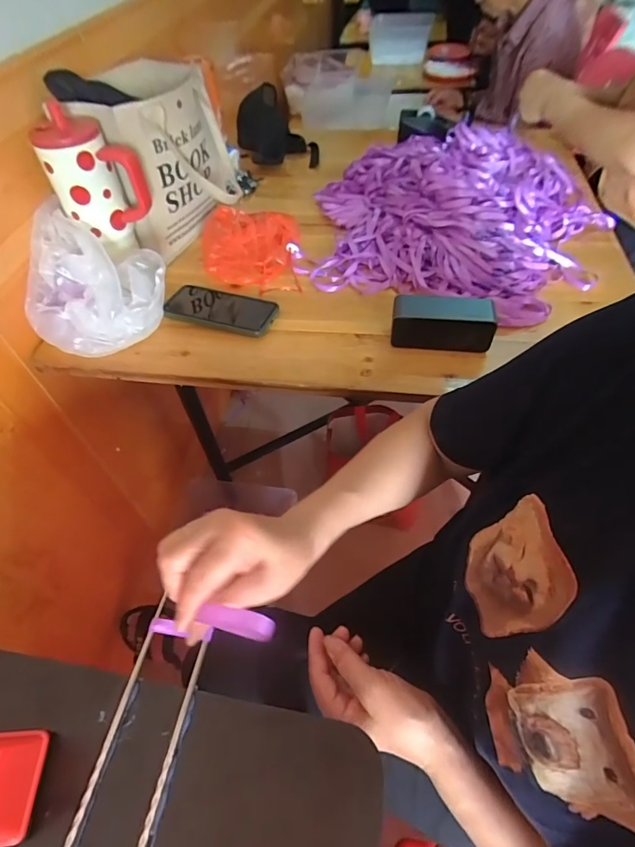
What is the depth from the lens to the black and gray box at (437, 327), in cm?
57.3
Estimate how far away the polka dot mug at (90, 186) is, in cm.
59.9
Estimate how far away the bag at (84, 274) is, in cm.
60.0
